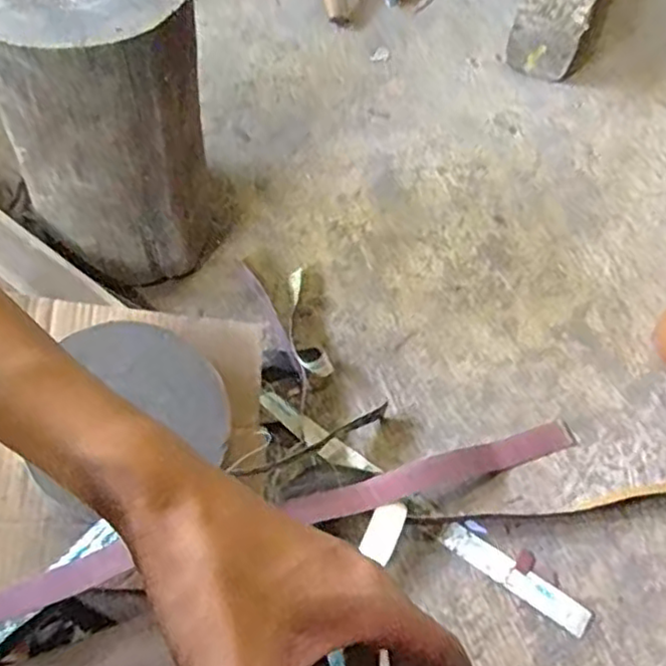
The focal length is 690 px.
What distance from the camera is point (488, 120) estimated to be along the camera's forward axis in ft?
3.336

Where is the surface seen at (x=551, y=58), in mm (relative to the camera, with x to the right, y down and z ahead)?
(317, -399, 1029)

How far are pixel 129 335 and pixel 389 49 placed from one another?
0.668 meters

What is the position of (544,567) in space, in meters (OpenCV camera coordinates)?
(0.206, 0.230, 0.686)

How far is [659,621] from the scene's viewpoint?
0.671 meters

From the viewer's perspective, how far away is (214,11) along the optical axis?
1.135 meters

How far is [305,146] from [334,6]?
30.3 centimetres

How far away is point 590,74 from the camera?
3.561ft

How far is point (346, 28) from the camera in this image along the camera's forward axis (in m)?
1.100

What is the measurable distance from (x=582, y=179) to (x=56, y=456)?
89.4 centimetres

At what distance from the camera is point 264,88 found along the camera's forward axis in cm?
105.0

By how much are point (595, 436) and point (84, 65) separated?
0.633 m

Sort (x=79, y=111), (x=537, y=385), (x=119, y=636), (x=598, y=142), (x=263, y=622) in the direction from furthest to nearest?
(x=598, y=142) > (x=537, y=385) > (x=79, y=111) > (x=119, y=636) > (x=263, y=622)

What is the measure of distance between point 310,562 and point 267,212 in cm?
72.2

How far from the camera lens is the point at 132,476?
225 mm

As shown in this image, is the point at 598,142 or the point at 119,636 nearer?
the point at 119,636

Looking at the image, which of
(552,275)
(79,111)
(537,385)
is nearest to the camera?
(79,111)

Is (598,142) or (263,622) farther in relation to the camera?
(598,142)

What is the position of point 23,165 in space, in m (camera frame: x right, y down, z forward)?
(-0.329, -0.178, 0.720)

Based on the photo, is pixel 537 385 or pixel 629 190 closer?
pixel 537 385

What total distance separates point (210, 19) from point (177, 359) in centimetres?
68.6

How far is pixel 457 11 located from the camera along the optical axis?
1169 millimetres

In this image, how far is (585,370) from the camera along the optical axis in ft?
2.643
